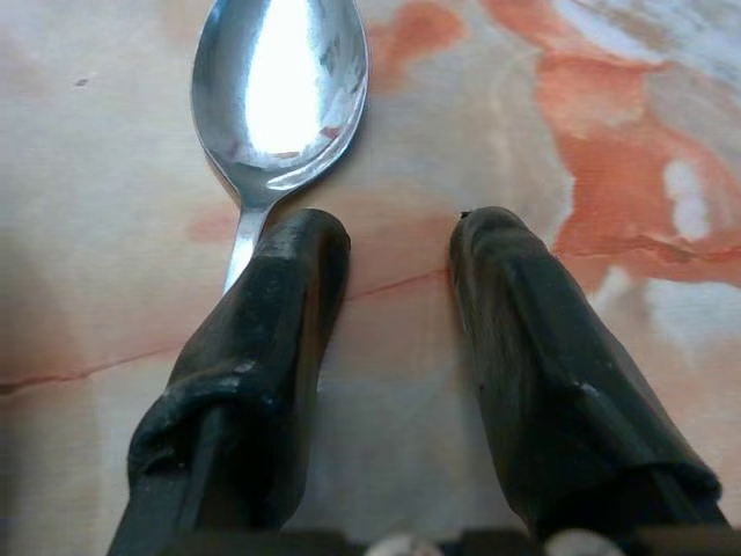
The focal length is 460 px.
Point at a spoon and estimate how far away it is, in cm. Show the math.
Position in the image: (279, 97)
Edges: (203, 147), (347, 147)
Size in the image = 347 - 203 = 144 px
Actual size ≈ 3.6 cm
Distance from the camera = focal length · actual size / size in the image = 460 · 3.6 / 144 = 11.5 cm
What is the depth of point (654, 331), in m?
0.11
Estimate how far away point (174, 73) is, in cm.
11.8
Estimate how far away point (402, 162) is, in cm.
11.7
